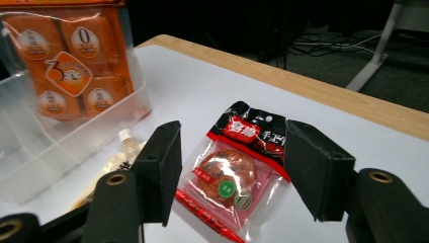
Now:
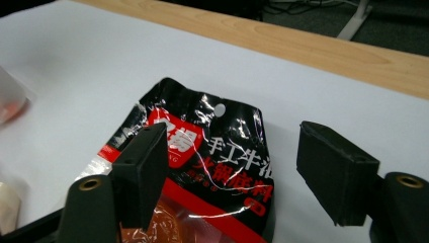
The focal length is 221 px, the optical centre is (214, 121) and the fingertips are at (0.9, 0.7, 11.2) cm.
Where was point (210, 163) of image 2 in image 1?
[264, 142]
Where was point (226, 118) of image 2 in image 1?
[272, 123]
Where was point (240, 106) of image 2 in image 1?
[280, 118]
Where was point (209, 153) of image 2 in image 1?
[263, 138]
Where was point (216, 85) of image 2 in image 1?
[264, 106]
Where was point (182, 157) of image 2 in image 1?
[250, 139]
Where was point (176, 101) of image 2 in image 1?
[245, 113]
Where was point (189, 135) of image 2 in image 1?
[252, 129]
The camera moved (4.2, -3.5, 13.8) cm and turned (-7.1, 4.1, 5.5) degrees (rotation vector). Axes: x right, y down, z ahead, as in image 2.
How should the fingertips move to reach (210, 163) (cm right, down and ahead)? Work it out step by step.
Match in image 1: (264, 142)
Lens distortion: small
Corrected for the turn = (264, 142) rotated by (7.1, -4.1, -5.5) degrees = (248, 110)
Parallax in y = 110 - 163 = -53 px
Pixels from centre = 110 - 121 = -11 px
Depth = (focal length * move down - pixels from centre * move ahead) / parallax = (221 * (-3.5) - (-11) * 13.8) / (-53) = (-773.5 - (-151.8)) / (-53) = -621.7 / (-53) = 11.7 cm
Right of the camera = (x - centre x) * depth / focal length = (210 - 214) * 11.7 / 221 = -0.2 cm
Down from the camera = (y - centre y) * depth / focal length = (163 - 121) * 11.7 / 221 = 2.2 cm
From the fingertips = (right, down, depth) - fingertips = (-0.2, 2.2, 11.7) - (0.9, 0.7, 11.2) = (-1.1, 1.5, 0.5) cm
Between the fingers? maybe
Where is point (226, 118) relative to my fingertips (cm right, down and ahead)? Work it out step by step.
Match in image 1: (272, 123)
Lens distortion: small
Corrected for the turn = (272, 123) rotated by (7.1, -4.1, -5.5) degrees = (254, 91)
Parallax in x = 254 - 226 = 28 px
Pixels from centre = 254 - 214 = 40 px
Depth = (focal length * move right - pixels from centre * move ahead) / parallax = (221 * 4.2 - 40 * 13.8) / 28 = (928.2 - 552) / 28 = 376.2 / 28 = 13.4 cm
Right of the camera = (x - centre x) * depth / focal length = (226 - 214) * 13.4 / 221 = 0.7 cm
Down from the camera = (y - centre y) * depth / focal length = (118 - 121) * 13.4 / 221 = -0.2 cm
From the fingertips = (right, down, depth) - fingertips = (0.7, -0.2, 13.4) - (0.9, 0.7, 11.2) = (-0.2, -0.9, 2.2) cm
Between the fingers? no
